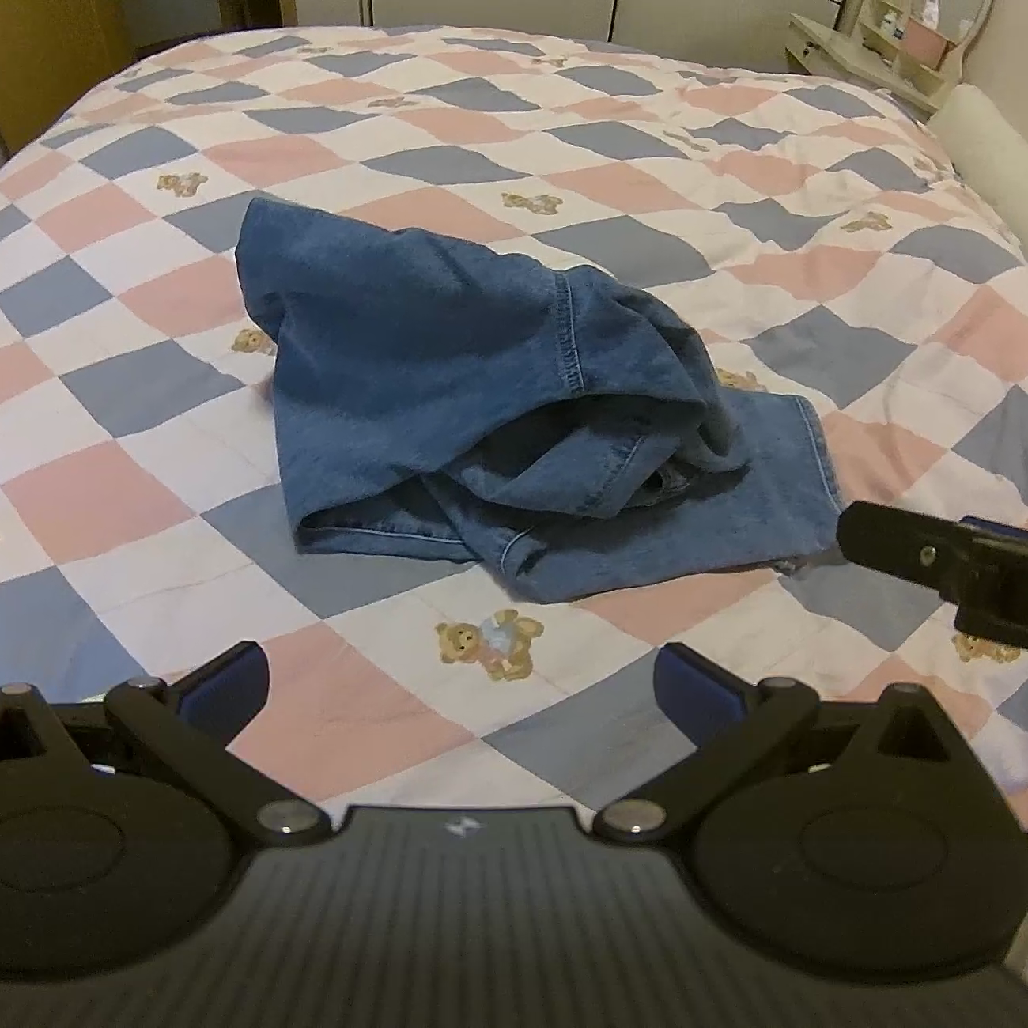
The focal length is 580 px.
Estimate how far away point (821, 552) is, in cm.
44.0
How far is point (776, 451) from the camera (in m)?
0.47
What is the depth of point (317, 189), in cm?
67.0
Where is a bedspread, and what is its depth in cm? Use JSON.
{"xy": [68, 515], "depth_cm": 43.4}
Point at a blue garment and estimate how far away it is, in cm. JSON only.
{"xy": [515, 415], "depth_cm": 41.4}
